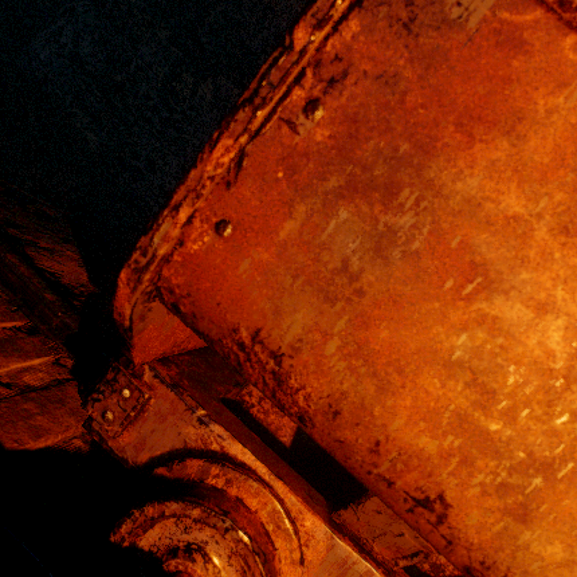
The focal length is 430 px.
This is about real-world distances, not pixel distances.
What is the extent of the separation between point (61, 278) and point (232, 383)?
4.34 feet

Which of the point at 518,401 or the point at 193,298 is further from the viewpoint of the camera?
the point at 193,298

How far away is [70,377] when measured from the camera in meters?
1.61

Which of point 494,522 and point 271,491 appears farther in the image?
point 271,491

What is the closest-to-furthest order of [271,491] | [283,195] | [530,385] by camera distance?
[530,385]
[283,195]
[271,491]

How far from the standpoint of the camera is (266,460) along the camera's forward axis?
95cm

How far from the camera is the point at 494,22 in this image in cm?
59

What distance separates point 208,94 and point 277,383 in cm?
382

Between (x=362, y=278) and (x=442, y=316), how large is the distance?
0.41 ft

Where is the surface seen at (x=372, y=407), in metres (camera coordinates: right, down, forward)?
(0.13, 0.18, 0.62)

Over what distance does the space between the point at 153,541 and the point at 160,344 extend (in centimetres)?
41

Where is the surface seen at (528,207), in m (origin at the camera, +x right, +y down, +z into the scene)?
(0.33, -0.11, 0.57)

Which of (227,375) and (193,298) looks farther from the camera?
(227,375)

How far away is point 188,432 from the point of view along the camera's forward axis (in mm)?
974

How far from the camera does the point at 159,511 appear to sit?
83 centimetres

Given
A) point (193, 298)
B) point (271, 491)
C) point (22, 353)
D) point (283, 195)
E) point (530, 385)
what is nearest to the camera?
point (530, 385)

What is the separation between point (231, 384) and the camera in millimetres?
1166

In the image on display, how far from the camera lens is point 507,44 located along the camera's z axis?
582 mm

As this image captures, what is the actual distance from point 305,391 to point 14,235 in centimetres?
210

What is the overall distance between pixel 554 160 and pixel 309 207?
0.34 m

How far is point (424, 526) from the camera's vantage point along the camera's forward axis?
2.07 ft

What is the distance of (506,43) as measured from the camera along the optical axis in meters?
0.58

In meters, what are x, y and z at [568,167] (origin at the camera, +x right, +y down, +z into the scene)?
(0.37, -0.16, 0.56)
